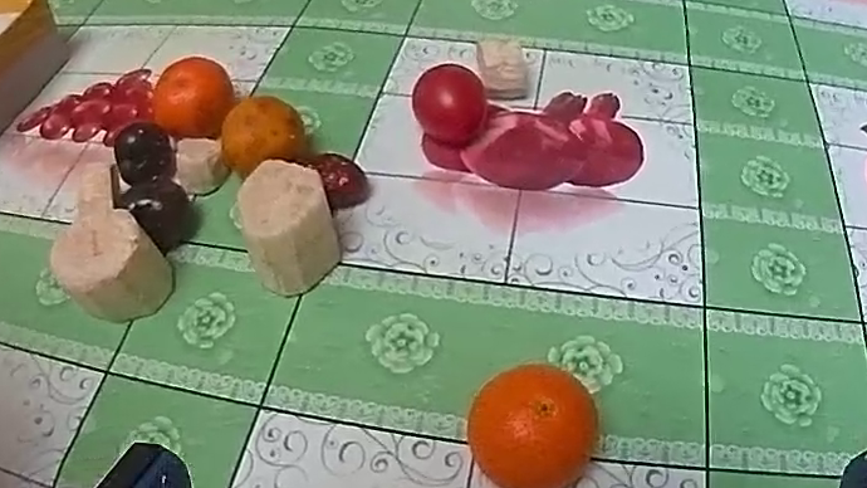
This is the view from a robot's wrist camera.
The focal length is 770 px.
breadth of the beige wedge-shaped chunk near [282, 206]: 1.1 in
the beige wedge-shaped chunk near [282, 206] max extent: 1.7 in
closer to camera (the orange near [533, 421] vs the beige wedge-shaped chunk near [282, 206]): the orange
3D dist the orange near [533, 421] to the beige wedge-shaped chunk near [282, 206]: 4.2 in
